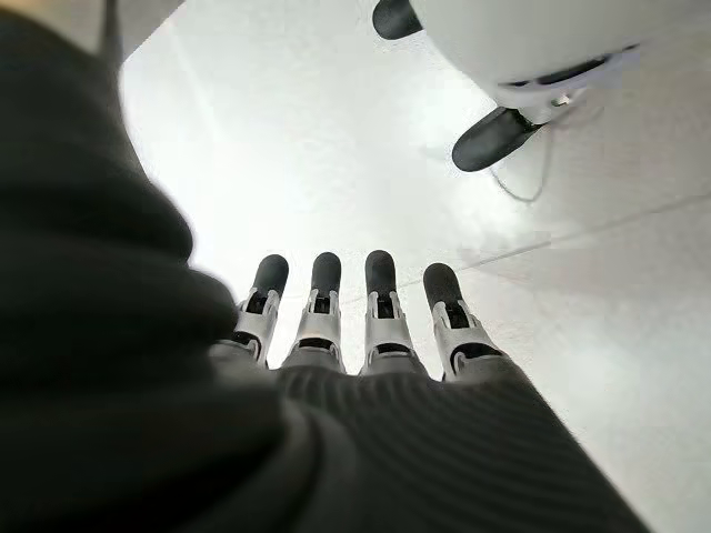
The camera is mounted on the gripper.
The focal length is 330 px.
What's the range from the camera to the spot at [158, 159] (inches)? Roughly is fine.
about 34 inches
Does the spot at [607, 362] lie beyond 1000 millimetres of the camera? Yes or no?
no
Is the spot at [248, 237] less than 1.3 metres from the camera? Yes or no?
yes
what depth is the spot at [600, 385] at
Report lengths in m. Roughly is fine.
about 0.55 metres
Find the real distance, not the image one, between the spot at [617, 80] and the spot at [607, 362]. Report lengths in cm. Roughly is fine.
about 43 centimetres
